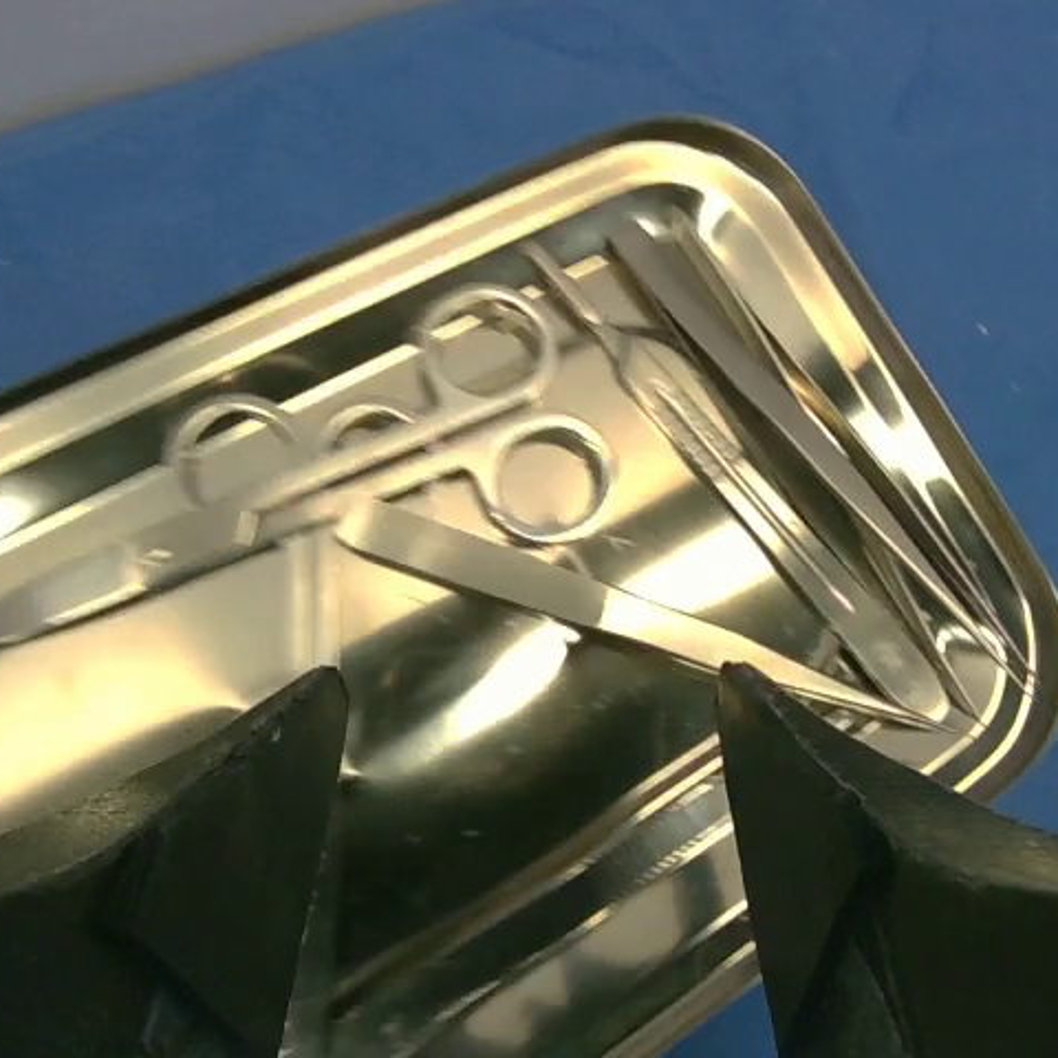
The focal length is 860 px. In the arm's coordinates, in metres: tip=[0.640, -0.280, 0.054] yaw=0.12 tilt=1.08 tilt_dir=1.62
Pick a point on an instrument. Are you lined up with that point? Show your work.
Instrument: pixel (406, 541)
Where the gripper would land, going straight down: (521, 685)
Error right in the picture ~ -0.024 m
Error up in the picture ~ 0.028 m
Picture right, in the arm's axes = (cos(yaw), sin(yaw)) = (cos(0.12), sin(0.12)) = (0.993, 0.120)
Picture up, in the arm's axes = (-sin(yaw), cos(yaw)) = (-0.120, 0.993)
Move = error right * picture right + error up * picture up = -0.024 * (0.993, 0.120) + 0.028 * (-0.120, 0.993) = (-0.027, 0.025) m
Goal = tip + move = (0.640, -0.280) + (-0.027, 0.025) = (0.613, -0.255) m
Length of the move = sqrt((-0.027)**2 + 0.025**2) = 0.037 m
Lined up (within 0.02 m)? 0.037 >= 0.02, so no
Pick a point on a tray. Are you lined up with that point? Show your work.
Tray: pixel (538, 898)
Where the gripper would land, going straight down: (521, 685)
Error right in the picture ~ 0.004 m
Error up in the picture ~ -0.040 m
Picture right, in the arm's axes = (cos(yaw), sin(yaw)) = (cos(0.12), sin(0.12)) = (0.993, 0.120)
Picture up, in the arm's axes = (-sin(yaw), cos(yaw)) = (-0.120, 0.993)
Move = error right * picture right + error up * picture up = 0.004 * (0.993, 0.120) + (-0.040) * (-0.120, 0.993) = (0.009, -0.039) m
Goal = tip + move = (0.640, -0.280) + (0.009, -0.039) = (0.649, -0.319) m
Length of the move = sqrt(0.009**2 + (-0.039)**2) = 0.040 m
Lined up (within 0.02 m)? 0.040 >= 0.02, so no
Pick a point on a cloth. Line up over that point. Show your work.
Cloth: pixel (1039, 175)
Where the gripper would land, going straight down: (521, 685)
Error right in the picture ~ 0.130 m
Error up in the picture ~ 0.130 m
Picture right, in the arm's axes = (cos(yaw), sin(yaw)) = (cos(0.12), sin(0.12)) = (0.993, 0.120)
Picture up, in the arm's axes = (-sin(yaw), cos(yaw)) = (-0.120, 0.993)
Move = error right * picture right + error up * picture up = 0.130 * (0.993, 0.120) + 0.130 * (-0.120, 0.993) = (0.113, 0.145) m
Goal = tip + move = (0.640, -0.280) + (0.113, 0.145) = (0.753, -0.135) m
Length of the move = sqrt(0.113**2 + 0.145**2) = 0.184 m
Lined up already (within 0.02 m)? 0.184 >= 0.02, so no
